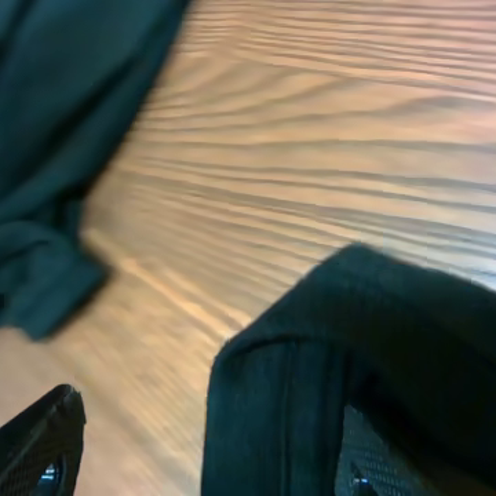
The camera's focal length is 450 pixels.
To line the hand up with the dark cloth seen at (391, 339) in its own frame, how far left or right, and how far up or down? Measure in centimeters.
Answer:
right 6.6 cm and down 2.4 cm
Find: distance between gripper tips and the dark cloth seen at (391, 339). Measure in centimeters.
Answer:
9.1 cm
